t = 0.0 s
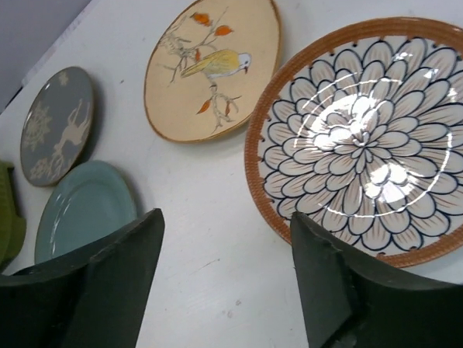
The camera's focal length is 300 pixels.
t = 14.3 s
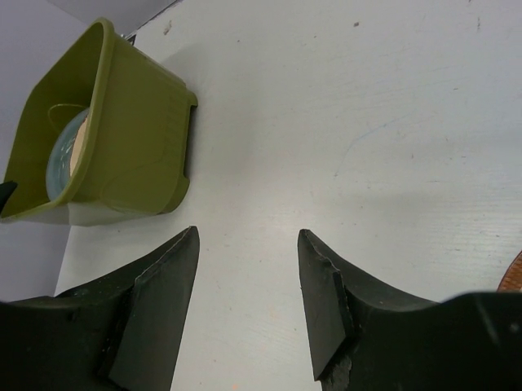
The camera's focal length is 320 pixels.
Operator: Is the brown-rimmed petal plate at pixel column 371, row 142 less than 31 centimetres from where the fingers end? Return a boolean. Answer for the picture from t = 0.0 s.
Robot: True
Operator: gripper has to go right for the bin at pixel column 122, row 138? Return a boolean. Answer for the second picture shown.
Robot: False
